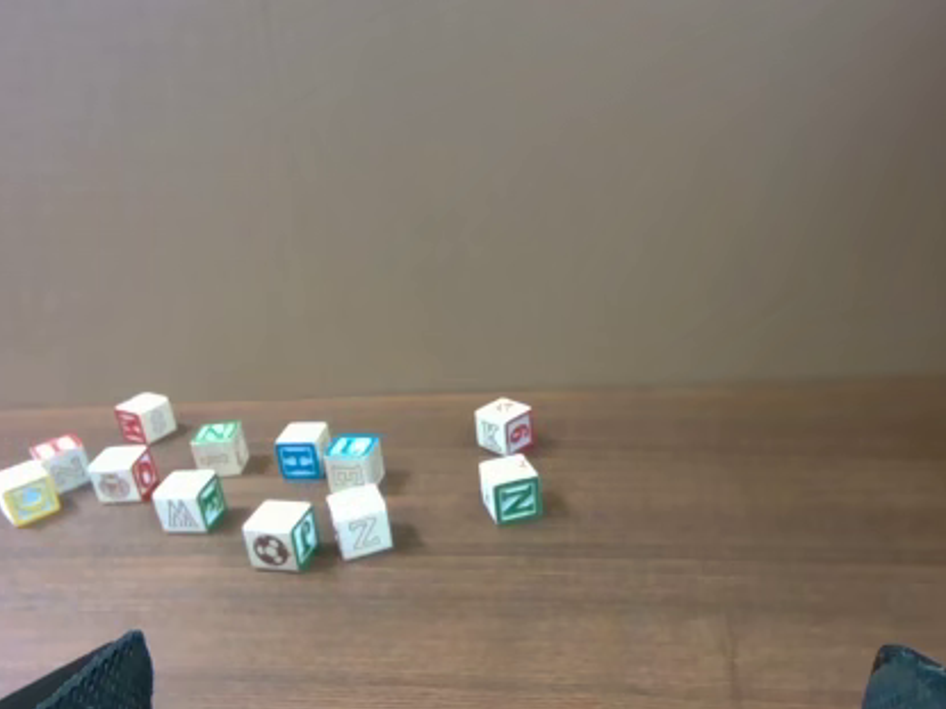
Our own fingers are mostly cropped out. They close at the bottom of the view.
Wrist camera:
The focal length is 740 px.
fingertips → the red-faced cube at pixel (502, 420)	428 mm
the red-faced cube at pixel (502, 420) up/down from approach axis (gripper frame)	down by 154 mm
